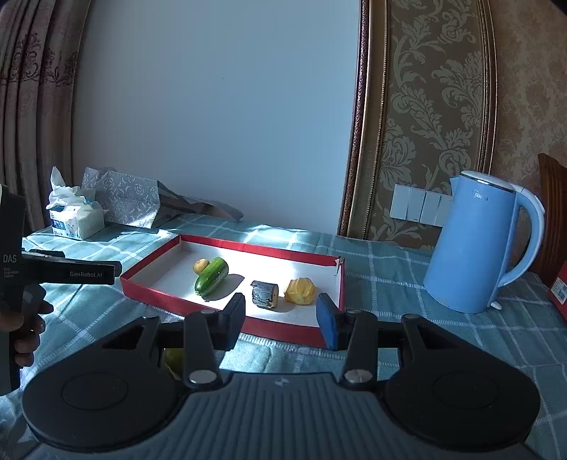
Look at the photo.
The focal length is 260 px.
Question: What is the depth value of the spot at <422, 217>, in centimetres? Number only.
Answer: 63.5

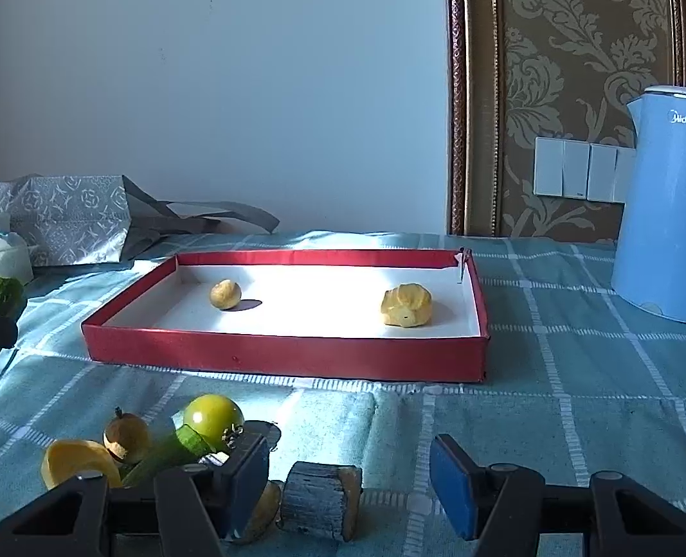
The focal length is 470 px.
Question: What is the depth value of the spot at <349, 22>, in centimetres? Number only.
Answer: 72.7

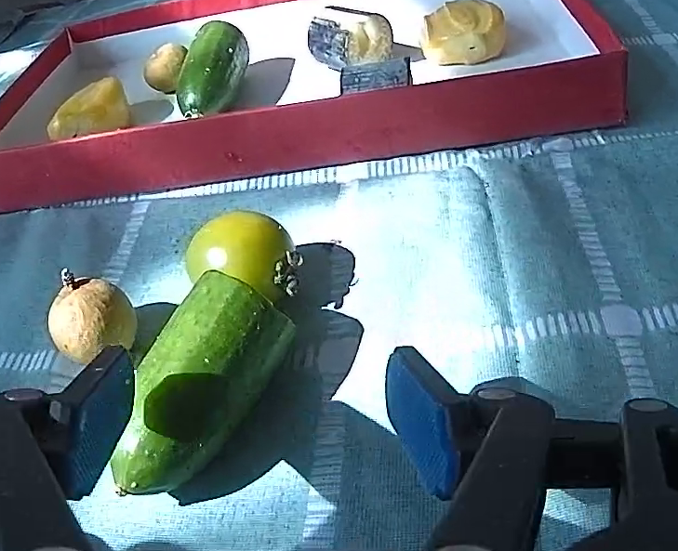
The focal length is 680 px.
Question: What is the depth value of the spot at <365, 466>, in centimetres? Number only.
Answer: 17.9

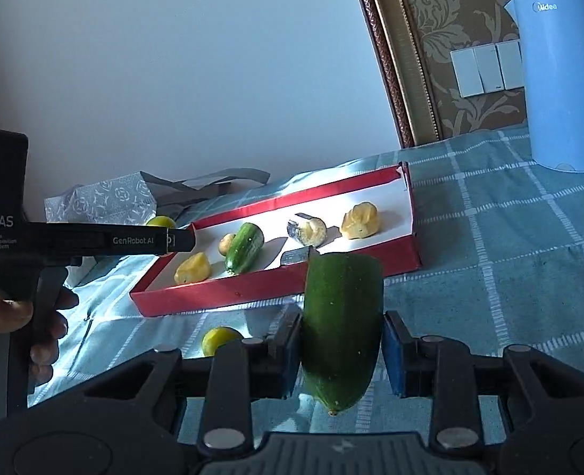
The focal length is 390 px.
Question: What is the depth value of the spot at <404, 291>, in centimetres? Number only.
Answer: 31.3

